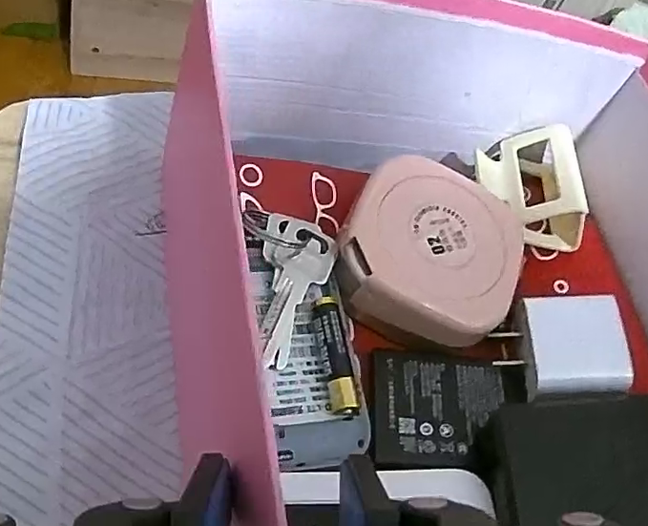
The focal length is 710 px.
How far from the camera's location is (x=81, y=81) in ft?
4.066

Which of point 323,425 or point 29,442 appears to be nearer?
point 29,442

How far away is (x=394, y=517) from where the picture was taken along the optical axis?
0.103 metres

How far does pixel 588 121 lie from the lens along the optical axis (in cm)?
32.4

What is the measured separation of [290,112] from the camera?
28.6cm

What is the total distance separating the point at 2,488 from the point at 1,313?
0.066 metres

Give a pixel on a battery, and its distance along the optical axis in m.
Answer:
(332,351), 0.251 m

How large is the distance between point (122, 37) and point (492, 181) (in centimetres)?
105.0

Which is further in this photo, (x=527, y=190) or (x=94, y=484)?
(x=527, y=190)

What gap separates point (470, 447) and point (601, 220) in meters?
0.139

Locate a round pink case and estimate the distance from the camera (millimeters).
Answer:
(428,251), 275 millimeters

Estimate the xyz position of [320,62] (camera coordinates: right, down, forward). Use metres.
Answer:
(-0.001, -0.077, 0.266)

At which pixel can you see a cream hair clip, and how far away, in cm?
[534, 186], 32.5 cm

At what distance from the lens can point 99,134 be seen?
295 millimetres

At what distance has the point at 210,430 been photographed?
0.180 metres

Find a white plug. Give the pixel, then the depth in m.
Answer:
(573, 347), 0.264 m

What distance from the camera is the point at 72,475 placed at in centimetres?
21.5

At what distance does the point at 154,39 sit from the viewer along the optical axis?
1.213 m

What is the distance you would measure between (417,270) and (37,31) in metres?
1.209

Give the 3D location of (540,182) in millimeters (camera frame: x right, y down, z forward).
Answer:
(102, -38, 324)

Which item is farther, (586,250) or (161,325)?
(586,250)
